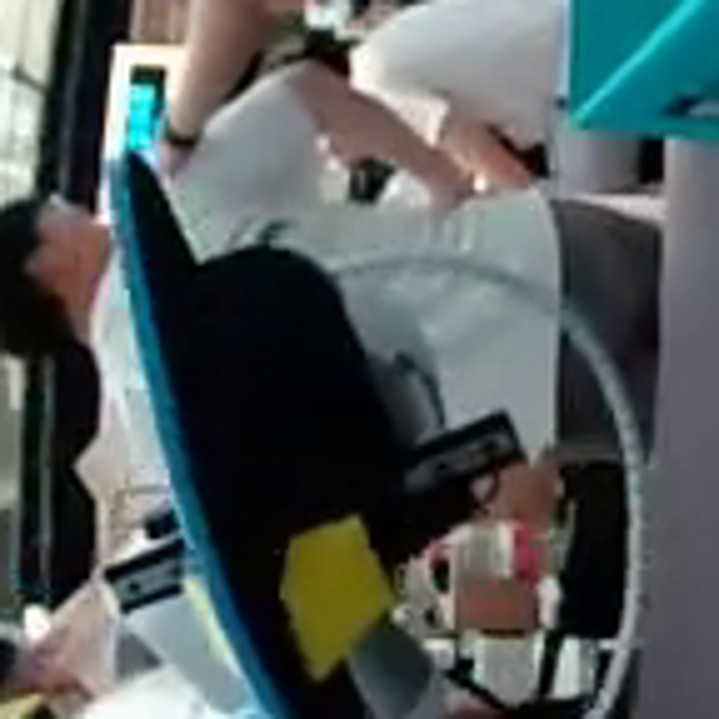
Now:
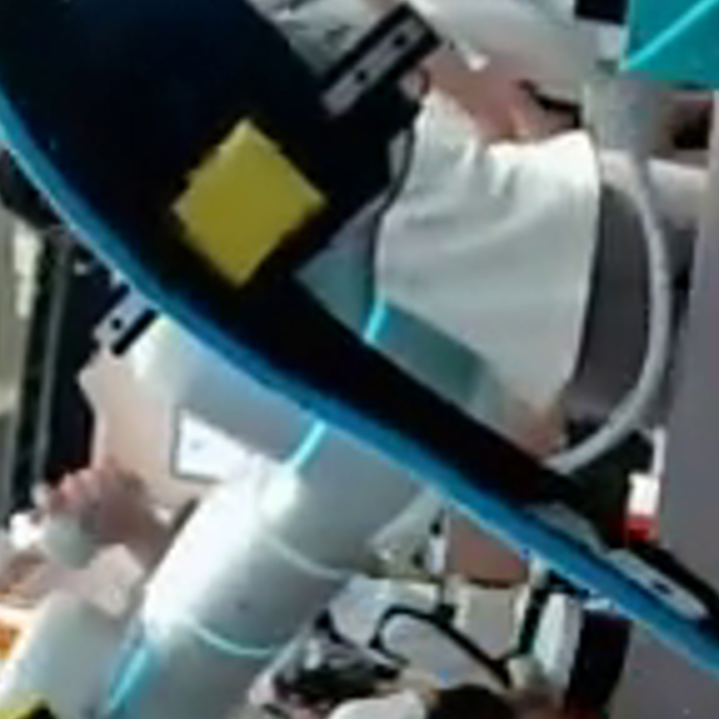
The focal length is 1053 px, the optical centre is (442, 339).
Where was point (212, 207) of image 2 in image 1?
moved
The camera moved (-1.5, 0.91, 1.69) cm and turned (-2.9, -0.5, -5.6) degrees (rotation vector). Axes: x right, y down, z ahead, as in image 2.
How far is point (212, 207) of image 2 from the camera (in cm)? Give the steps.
In image 1: it moved, so can't triangulate
Depth ≈ 22.8 cm
